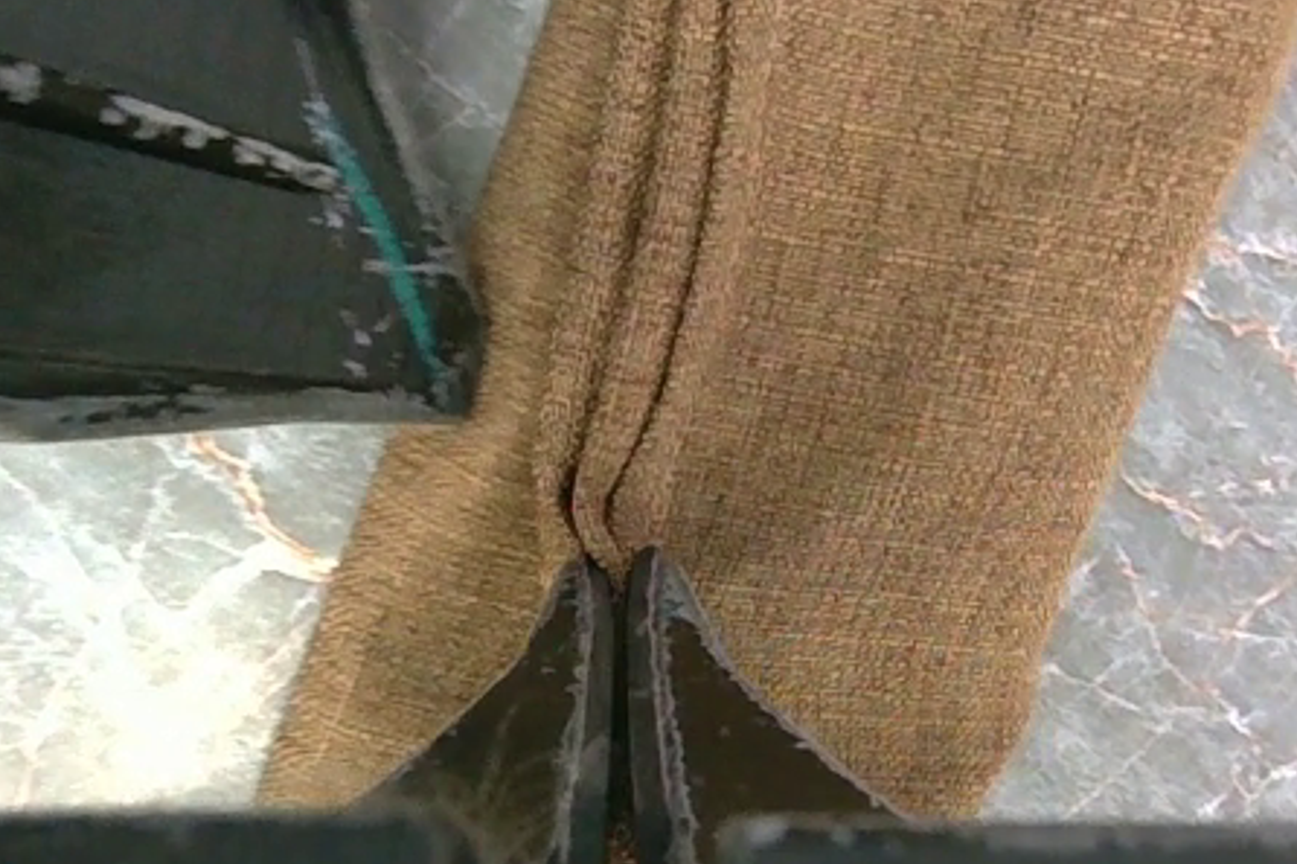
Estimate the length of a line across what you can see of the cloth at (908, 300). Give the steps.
Actual span ~ 8.4 cm
Opposite edges: (505, 150), (1142, 388)
Span in pixels = sqrt((1142 - 505)**2 + (388 - 150)**2) = 680 px
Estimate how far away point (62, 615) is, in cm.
15.7
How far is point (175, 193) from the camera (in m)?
0.103
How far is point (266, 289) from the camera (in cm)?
11.4
